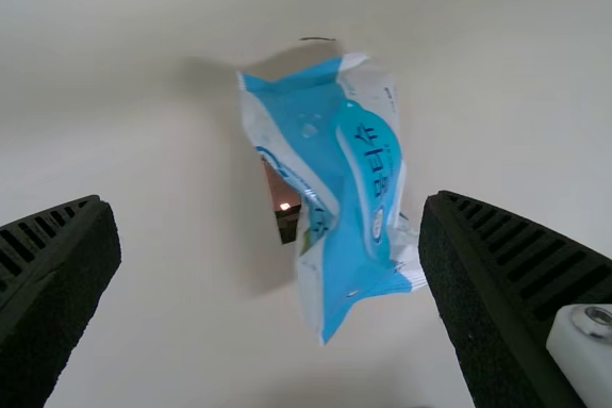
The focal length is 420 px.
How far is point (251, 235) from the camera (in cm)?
24.3
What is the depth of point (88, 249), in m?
0.10
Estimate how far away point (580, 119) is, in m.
0.32
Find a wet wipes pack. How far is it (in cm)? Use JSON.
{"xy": [323, 123], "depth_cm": 18.8}
